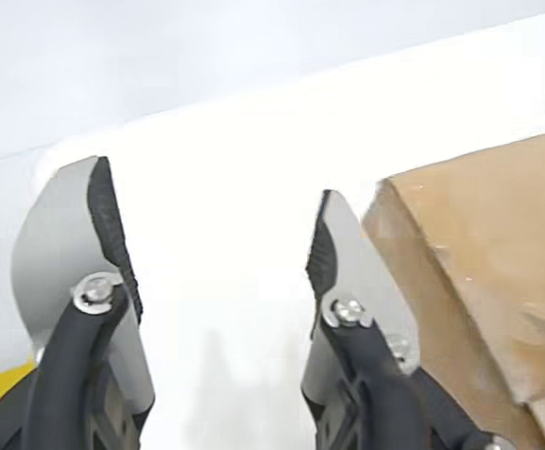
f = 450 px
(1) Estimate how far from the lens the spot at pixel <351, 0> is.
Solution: Roughly 1708 millimeters from the viewpoint.
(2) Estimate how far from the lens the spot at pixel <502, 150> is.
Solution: Roughly 261 millimeters from the viewpoint.
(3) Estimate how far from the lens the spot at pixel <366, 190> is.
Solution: Roughly 436 millimeters from the viewpoint.
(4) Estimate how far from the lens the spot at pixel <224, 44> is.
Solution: Roughly 1512 millimeters from the viewpoint.
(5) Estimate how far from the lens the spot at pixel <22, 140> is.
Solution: Roughly 1229 millimeters from the viewpoint.
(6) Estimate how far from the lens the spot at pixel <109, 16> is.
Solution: Roughly 1526 millimeters from the viewpoint.
